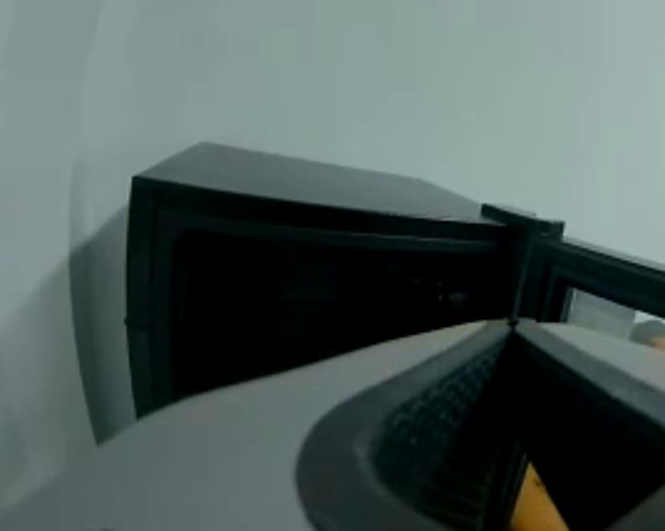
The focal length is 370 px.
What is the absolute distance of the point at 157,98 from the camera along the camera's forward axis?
1.863 ft

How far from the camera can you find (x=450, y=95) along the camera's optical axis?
63.0 cm

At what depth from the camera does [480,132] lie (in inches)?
26.24

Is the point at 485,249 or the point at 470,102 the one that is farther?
the point at 470,102

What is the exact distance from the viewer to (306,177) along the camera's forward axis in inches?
17.97

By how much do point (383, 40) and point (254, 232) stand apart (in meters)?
0.454

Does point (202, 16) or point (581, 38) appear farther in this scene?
point (581, 38)

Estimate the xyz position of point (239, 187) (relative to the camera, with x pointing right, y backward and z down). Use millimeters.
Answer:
(-78, -328, -61)

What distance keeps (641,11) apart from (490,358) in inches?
43.48

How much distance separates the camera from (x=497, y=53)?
23.83 inches

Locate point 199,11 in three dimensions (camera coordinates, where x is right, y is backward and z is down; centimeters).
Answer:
(-23.4, -52.2, -35.9)

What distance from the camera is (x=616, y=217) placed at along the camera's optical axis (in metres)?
0.814

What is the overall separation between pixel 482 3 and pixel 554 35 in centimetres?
19.8

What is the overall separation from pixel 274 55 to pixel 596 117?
73.7 centimetres

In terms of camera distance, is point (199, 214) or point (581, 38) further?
point (581, 38)

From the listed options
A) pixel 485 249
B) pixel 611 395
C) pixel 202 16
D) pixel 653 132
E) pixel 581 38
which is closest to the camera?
pixel 611 395

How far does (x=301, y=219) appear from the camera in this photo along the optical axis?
12.76 inches

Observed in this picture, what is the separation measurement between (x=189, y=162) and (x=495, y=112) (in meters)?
0.560

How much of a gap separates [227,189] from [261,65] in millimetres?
361

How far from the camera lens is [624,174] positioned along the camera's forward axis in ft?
2.514

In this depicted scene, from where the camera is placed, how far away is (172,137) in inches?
23.52

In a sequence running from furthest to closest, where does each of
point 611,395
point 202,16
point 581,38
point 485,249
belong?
point 581,38, point 202,16, point 485,249, point 611,395

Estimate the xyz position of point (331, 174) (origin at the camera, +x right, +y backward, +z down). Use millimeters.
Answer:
(-5, -516, -119)
